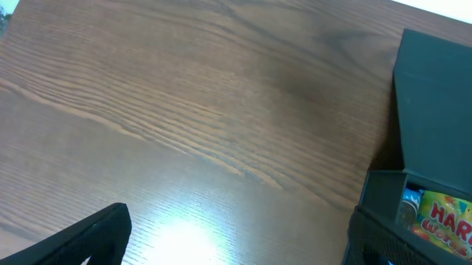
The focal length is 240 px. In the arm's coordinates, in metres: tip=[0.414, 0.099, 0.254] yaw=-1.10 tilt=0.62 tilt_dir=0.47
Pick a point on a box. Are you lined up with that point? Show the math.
Box: at (435, 110)
Where the gripper would land if it went straight down: (235, 184)
Error right in the image ≈ 0.293 m
Error up in the image ≈ 0.109 m
Image right, in the arm's axes = (cos(yaw), sin(yaw)) = (cos(-1.10), sin(-1.10)) = (0.454, -0.891)
Image up, in the arm's axes = (-sin(yaw), cos(yaw)) = (0.891, 0.454)
Move = error right × image right + error up × image up = 0.293 × (0.454, -0.891) + 0.109 × (0.891, 0.454) = (0.230, -0.212) m
Target = tip + move = (0.414, 0.099) + (0.230, -0.212) = (0.644, -0.113) m
Length of the move = √(0.230² + (-0.212)²) = 0.313 m
Lined up (within 0.02 m)? 0.313 ≥ 0.02, so no
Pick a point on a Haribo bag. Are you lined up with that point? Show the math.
Haribo bag: at (442, 216)
Where the gripper would land if it went straight down: (235, 184)
Error right in the image ≈ 0.290 m
Error up in the image ≈ -0.042 m
Image right, in the arm's axes = (cos(yaw), sin(yaw)) = (cos(-1.10), sin(-1.10)) = (0.454, -0.891)
Image up, in the arm's axes = (-sin(yaw), cos(yaw)) = (0.891, 0.454)
Move = error right × image right + error up × image up = 0.290 × (0.454, -0.891) + (-0.042) × (0.891, 0.454) = (0.094, -0.277) m
Target = tip + move = (0.414, 0.099) + (0.094, -0.277) = (0.508, -0.178) m
Length of the move = √(0.094² + (-0.277)²) = 0.293 m
Lined up (within 0.02 m)? 0.293 ≥ 0.02, so no
